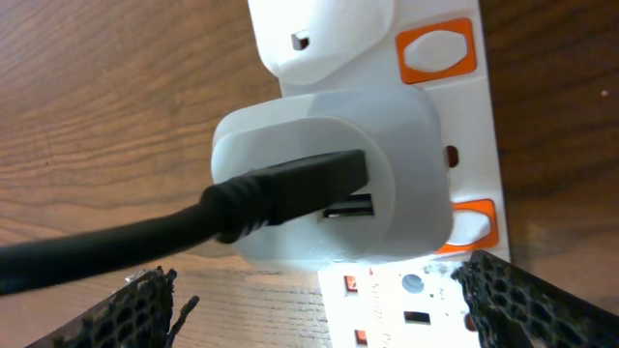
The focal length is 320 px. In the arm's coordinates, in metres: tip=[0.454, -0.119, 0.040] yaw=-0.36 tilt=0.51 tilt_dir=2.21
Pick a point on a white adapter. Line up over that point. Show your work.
White adapter: pixel (381, 121)
Going straight down, the gripper lands at: (355, 234)
Offset right in the image ≈ 0.022 m
Offset up in the image ≈ 0.050 m
Image right, in the arm's axes = (cos(yaw), sin(yaw)) = (cos(-0.36), sin(-0.36)) = (0.936, -0.352)
Image up, in the arm's axes = (-sin(yaw), cos(yaw)) = (0.352, 0.936)
Move = offset right × image right + offset up × image up = 0.022 × (0.936, -0.352) + 0.050 × (0.352, 0.936) = (0.038, 0.039) m
Target = tip + move = (0.454, -0.119) + (0.038, 0.039) = (0.492, -0.080) m
Length of the move = √(0.038² + 0.039²) = 0.054 m
Lined up before the move (within 0.02 m)? 0.054 ≥ 0.02, so no
